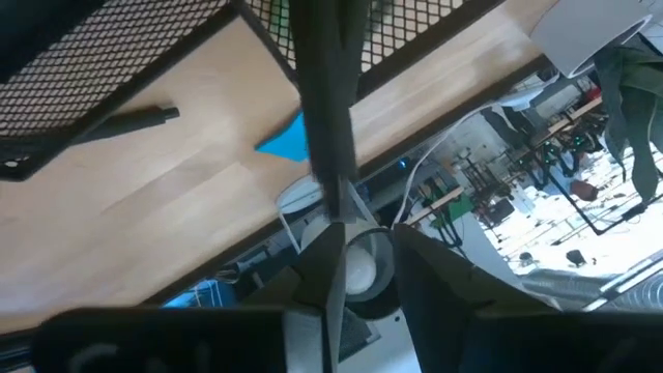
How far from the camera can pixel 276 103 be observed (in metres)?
0.26

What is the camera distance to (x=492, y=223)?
135.55 inches

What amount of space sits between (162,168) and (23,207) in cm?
8.3

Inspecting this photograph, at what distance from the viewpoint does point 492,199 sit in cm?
333.8

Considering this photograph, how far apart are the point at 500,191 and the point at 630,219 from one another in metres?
1.17

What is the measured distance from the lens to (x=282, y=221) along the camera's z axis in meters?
0.52

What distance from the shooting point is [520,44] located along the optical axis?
449mm

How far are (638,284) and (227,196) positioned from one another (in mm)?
4233

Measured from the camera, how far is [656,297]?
3113mm

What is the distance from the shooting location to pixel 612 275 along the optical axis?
3.22 metres

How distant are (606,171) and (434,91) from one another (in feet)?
11.83

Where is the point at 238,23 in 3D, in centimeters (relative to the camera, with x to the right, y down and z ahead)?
(-4.9, -8.6, 17.6)

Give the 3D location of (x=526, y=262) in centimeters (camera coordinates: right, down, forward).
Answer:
(200.0, 78.5, 338.1)

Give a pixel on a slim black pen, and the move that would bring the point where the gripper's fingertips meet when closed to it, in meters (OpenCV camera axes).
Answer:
(133, 124), offset (-0.123, -0.053, 0.080)

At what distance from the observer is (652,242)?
3.08 m

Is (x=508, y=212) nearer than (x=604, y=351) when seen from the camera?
No

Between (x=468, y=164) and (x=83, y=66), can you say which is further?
(x=468, y=164)

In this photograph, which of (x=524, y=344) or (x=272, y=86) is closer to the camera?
(x=524, y=344)
